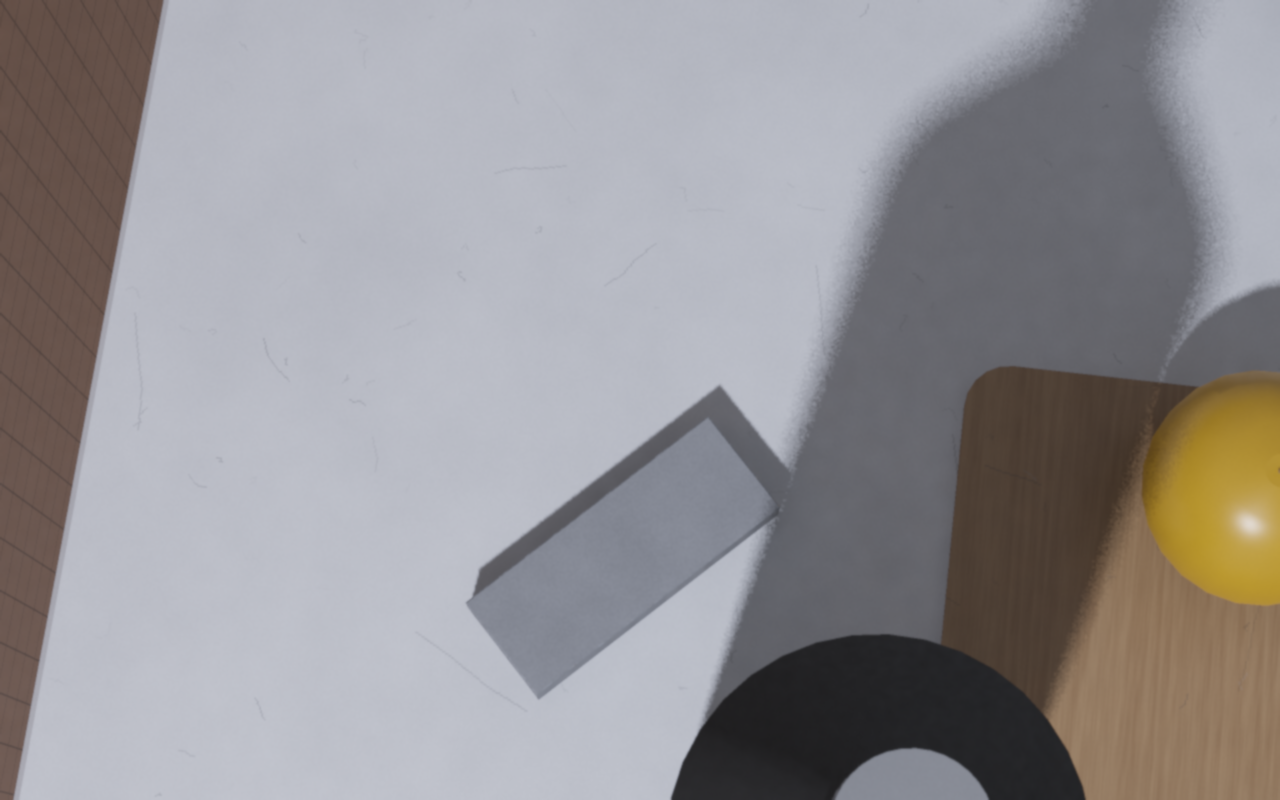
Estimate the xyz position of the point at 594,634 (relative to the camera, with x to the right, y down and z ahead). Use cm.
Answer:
(-1.3, 6.6, 84.0)

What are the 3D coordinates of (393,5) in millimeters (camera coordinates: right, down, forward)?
(-73, -117, 891)

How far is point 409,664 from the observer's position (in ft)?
2.81

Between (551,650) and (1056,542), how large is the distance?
14.9 centimetres

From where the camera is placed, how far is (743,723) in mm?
607

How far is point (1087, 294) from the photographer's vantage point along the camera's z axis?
0.88 metres

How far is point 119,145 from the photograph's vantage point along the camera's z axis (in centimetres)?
108.5

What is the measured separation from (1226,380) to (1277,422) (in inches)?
0.94

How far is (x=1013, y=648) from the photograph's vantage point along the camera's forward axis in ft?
2.81

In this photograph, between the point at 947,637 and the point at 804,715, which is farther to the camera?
the point at 947,637

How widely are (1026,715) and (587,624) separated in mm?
247

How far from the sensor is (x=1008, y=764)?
58.8cm

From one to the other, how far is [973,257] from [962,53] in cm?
6.2

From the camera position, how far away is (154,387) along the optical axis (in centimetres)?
87.0

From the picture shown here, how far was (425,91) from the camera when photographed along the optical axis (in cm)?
88.6

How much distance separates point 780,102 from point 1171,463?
16.3 cm

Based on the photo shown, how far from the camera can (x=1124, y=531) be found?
86.1 centimetres

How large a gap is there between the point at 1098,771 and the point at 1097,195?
0.553 ft

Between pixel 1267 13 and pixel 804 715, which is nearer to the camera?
pixel 804 715

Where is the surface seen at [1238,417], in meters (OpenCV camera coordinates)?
(0.162, 0.005, 0.810)
